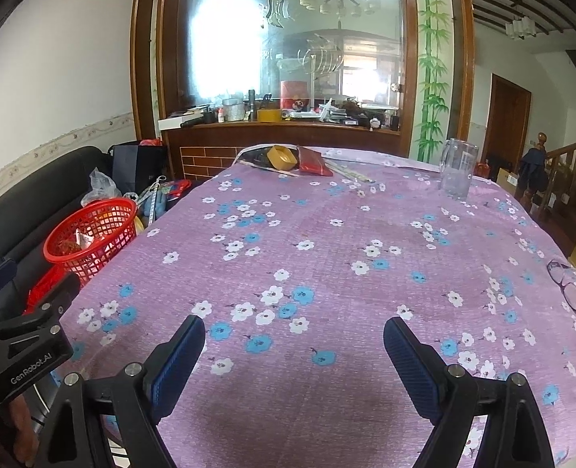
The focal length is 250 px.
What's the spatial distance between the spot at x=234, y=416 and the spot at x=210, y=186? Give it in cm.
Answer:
45.6
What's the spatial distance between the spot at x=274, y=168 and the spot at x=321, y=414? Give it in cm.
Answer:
55.7
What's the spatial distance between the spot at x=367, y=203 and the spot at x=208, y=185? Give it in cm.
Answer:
33.5
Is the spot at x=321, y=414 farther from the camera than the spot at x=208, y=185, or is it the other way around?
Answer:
spot at x=208, y=185
